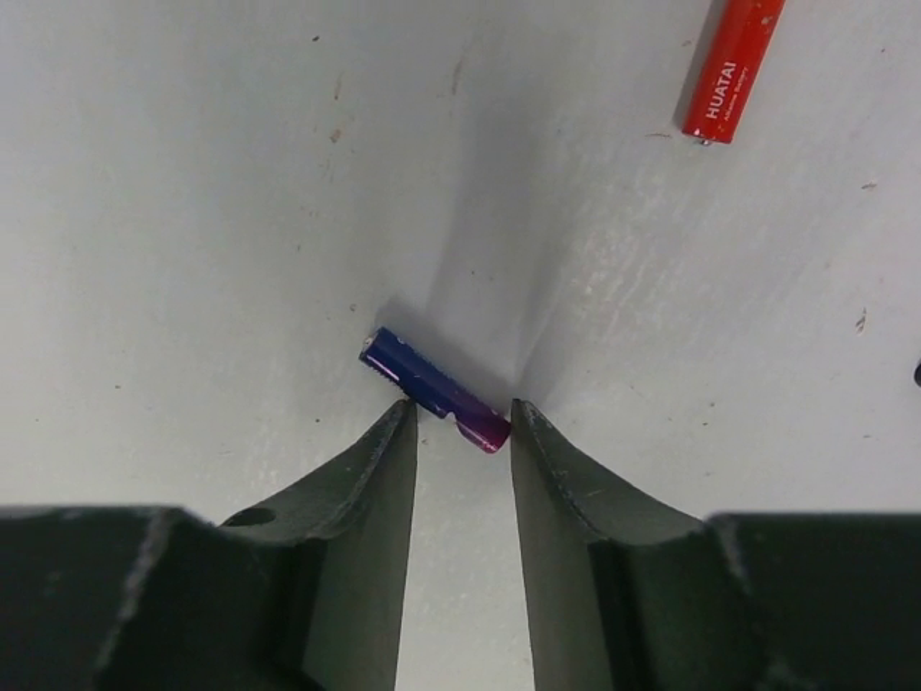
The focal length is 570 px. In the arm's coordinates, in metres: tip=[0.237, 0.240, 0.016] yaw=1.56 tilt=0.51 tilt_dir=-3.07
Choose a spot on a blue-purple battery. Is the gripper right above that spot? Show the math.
Blue-purple battery: at (432, 389)
Where the gripper would land: (462, 412)
Gap right in the picture ≈ -0.007 m
Gap up in the picture ≈ 0.010 m
Picture right, in the arm's axes = (cos(yaw), sin(yaw)) = (cos(1.56), sin(1.56)) = (0.011, 1.000)
Picture up, in the arm's axes = (-sin(yaw), cos(yaw)) = (-1.000, 0.011)
Move = gap right * picture right + gap up * picture up = -0.007 * (0.011, 1.000) + 0.010 * (-1.000, 0.011) = (-0.010, -0.007) m
Goal = tip + move = (0.237, 0.240) + (-0.010, -0.007) = (0.227, 0.233) m
Distance to move = sqrt((-0.010)^2 + (-0.007)^2) = 0.012 m
Lined up (within 0.02 m)? 0.012 < 0.02, so yes
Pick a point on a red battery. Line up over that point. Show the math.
Red battery: at (733, 68)
Where the gripper would land: (462, 412)
Gap right in the picture ≈ 0.054 m
Gap up in the picture ≈ 0.081 m
Picture right, in the arm's axes = (cos(yaw), sin(yaw)) = (cos(1.56), sin(1.56)) = (0.011, 1.000)
Picture up, in the arm's axes = (-sin(yaw), cos(yaw)) = (-1.000, 0.011)
Move = gap right * picture right + gap up * picture up = 0.054 * (0.011, 1.000) + 0.081 * (-1.000, 0.011) = (-0.080, 0.055) m
Goal = tip + move = (0.237, 0.240) + (-0.080, 0.055) = (0.157, 0.295) m
Distance to move = sqrt((-0.080)^2 + 0.055^2) = 0.097 m
Lined up before moving (within 0.02 m)? 0.097 >= 0.02, so no
